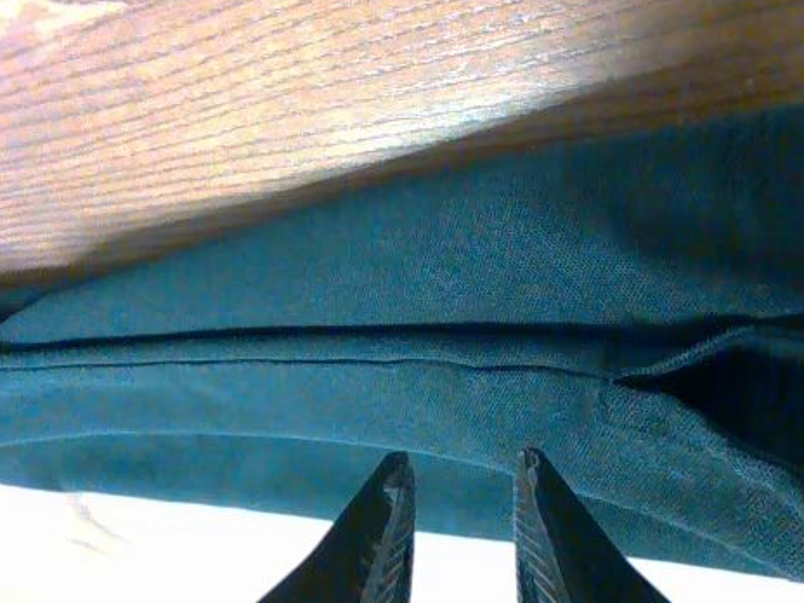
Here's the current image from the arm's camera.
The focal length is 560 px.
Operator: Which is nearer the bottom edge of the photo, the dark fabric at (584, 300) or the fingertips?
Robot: the fingertips
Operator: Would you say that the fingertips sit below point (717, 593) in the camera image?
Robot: no
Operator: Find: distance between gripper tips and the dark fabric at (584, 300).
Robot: 7.0 cm
